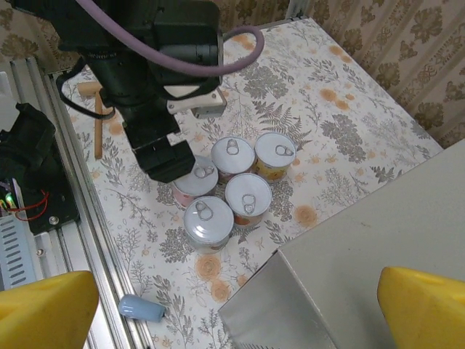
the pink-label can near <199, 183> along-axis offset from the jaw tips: 33.1 cm
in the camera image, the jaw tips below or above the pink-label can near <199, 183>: below
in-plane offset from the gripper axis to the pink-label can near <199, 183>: left by 5.4 cm, then down by 13.1 cm
